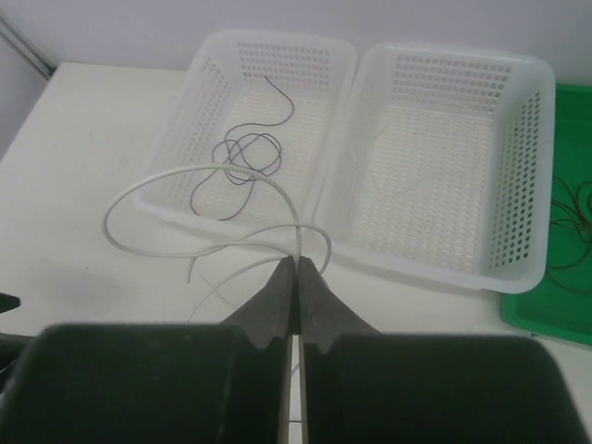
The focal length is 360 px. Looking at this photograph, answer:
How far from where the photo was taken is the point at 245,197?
592 millimetres

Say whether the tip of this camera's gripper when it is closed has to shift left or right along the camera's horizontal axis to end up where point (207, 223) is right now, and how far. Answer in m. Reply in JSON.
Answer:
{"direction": "left", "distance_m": 0.116}

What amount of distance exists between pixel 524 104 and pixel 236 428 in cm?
62.3

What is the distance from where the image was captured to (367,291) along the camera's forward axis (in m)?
0.514

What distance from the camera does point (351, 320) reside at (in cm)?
8.5

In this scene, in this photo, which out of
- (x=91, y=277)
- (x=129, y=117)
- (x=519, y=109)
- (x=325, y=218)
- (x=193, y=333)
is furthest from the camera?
(x=129, y=117)

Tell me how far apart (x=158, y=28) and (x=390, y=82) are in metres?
0.425

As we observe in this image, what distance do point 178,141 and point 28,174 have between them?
34.8 centimetres

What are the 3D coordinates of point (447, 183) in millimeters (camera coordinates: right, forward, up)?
(232, 557, 67)

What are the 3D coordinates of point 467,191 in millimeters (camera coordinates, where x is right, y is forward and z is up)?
(259, 546, 53)

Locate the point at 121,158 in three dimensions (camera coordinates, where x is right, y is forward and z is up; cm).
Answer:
(-32.8, 67.0, 12.8)

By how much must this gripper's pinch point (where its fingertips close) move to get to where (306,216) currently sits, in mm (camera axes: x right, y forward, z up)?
(13, 314, 30)

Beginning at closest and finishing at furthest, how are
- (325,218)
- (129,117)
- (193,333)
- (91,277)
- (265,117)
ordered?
(193,333) → (325,218) → (91,277) → (265,117) → (129,117)

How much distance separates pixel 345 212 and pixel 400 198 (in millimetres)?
98

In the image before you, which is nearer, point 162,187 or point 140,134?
point 162,187

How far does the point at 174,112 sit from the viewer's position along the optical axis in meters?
0.560

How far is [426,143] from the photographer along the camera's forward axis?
0.588 metres

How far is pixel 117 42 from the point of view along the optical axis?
0.703 meters

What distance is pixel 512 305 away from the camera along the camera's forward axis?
0.423m

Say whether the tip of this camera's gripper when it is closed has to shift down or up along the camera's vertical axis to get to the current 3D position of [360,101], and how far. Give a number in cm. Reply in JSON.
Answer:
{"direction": "up", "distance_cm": 20.5}

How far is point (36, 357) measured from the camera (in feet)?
0.108

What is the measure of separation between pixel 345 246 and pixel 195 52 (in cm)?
49.6

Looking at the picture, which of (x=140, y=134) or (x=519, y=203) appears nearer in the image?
(x=519, y=203)

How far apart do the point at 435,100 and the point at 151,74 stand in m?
0.564

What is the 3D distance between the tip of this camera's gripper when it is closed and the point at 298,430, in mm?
390

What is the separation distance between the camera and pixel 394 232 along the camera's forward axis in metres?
0.538

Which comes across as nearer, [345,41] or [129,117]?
[345,41]
